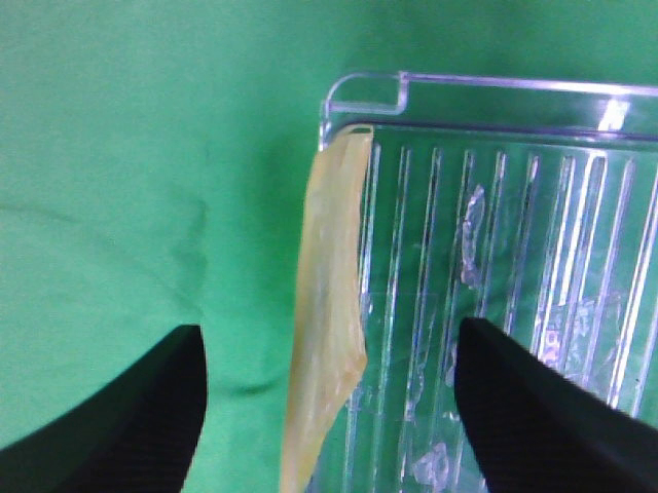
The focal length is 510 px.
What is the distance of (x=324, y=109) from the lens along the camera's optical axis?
0.580 feet

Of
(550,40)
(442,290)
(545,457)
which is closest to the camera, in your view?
(545,457)

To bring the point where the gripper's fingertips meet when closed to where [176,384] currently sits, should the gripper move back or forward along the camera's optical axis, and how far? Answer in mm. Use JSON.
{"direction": "back", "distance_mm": 21}

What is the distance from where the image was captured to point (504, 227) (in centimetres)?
18.4

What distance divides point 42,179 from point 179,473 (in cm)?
13.1

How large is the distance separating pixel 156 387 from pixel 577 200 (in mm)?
154

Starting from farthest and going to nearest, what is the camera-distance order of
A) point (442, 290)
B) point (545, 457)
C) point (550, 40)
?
point (442, 290) > point (550, 40) > point (545, 457)

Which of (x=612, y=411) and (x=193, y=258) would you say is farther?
(x=193, y=258)

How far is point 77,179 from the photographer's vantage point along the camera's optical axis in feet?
0.612

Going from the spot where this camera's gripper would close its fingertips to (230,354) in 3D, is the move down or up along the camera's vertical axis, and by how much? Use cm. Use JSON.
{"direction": "down", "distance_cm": 2.0}

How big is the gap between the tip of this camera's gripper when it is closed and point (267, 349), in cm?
8.4

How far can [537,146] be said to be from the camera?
17.7cm

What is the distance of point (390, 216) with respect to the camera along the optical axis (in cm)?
18.4

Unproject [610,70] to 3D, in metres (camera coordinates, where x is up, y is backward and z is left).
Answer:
(0.051, -0.171, -0.094)

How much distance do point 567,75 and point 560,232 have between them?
0.179 feet

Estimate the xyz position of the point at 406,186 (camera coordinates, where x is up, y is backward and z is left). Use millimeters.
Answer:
(13, -182, -29)

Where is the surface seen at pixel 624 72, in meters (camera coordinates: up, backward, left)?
(0.051, -0.171, -0.099)

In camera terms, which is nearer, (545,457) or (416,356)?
(545,457)

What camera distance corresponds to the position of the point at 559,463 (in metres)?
0.074

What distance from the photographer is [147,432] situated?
0.283ft

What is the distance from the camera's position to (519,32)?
6.65 inches

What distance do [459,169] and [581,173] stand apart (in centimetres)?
4.2

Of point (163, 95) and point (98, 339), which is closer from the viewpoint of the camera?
point (163, 95)

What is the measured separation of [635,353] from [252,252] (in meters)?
0.149

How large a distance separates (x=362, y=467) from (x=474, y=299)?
0.276 feet

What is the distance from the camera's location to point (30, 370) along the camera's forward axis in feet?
0.674

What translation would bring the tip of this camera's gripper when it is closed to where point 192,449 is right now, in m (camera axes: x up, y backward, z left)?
(-0.017, 0.010, 0.029)
